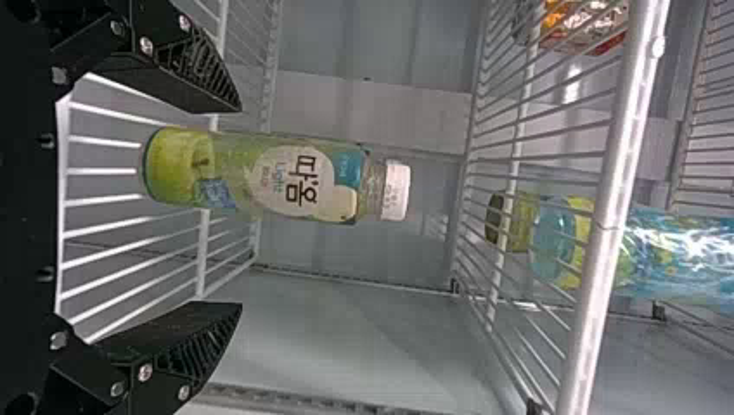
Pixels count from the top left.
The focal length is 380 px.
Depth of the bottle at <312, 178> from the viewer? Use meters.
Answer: It's 0.245m away.
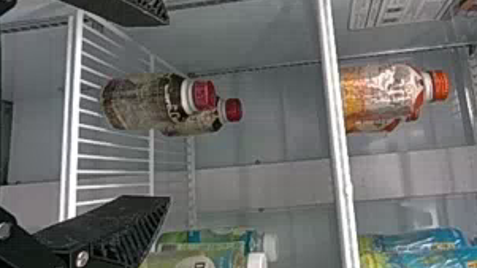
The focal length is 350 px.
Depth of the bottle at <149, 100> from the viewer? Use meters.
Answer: It's 0.403m away.
